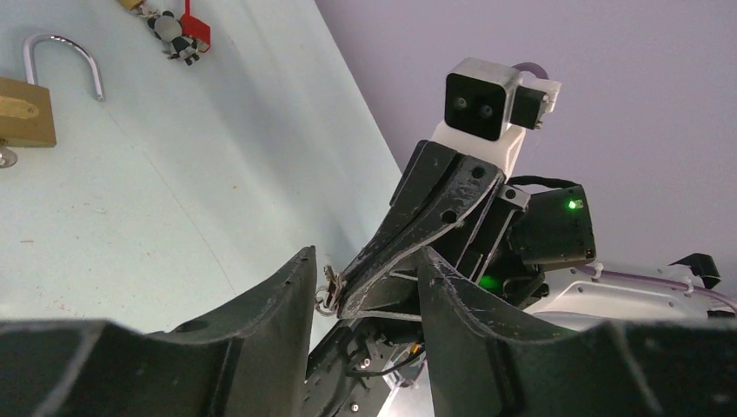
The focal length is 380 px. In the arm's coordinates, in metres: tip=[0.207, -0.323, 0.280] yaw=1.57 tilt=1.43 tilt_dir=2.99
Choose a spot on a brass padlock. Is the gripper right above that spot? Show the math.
Brass padlock: pixel (26, 116)
Where the gripper would land: (123, 335)
Gap right in the picture ≈ -0.117 m
Gap up in the picture ≈ 0.147 m
Picture right, in the arm's axes = (cos(yaw), sin(yaw)) = (cos(1.57), sin(1.57)) = (0.001, 1.000)
Picture up, in the arm's axes = (-sin(yaw), cos(yaw)) = (-1.000, 0.001)
Move = gap right · picture right + gap up · picture up = -0.117 · (0.001, 1.000) + 0.147 · (-1.000, 0.001) = (-0.147, -0.117) m
Target = tip + move = (0.207, -0.323) + (-0.147, -0.117) = (0.060, -0.440) m
Length of the move = √((-0.147)² + (-0.117)²) = 0.188 m
Lined up (within 0.02 m)? 0.188 ≥ 0.02, so no
